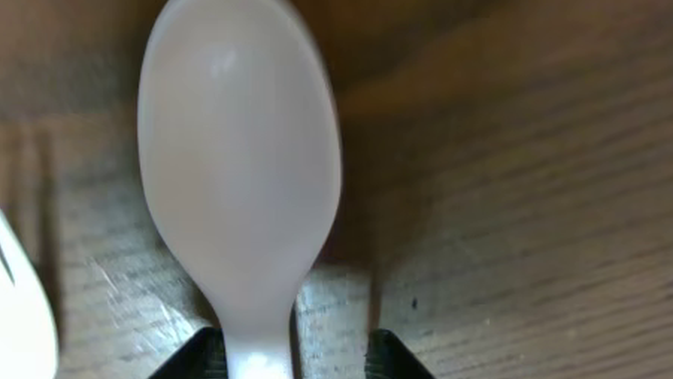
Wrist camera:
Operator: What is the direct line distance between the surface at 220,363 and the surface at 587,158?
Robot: 8.0 centimetres
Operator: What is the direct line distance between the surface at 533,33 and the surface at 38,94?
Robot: 8.4 centimetres
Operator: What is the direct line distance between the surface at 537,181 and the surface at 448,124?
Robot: 2.1 centimetres
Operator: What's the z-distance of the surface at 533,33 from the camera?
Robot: 8.3 centimetres
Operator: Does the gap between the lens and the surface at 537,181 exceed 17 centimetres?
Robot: no
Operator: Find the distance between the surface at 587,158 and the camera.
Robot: 9.2 centimetres
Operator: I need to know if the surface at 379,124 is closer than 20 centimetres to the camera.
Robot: yes
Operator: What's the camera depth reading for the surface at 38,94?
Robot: 7.8 centimetres
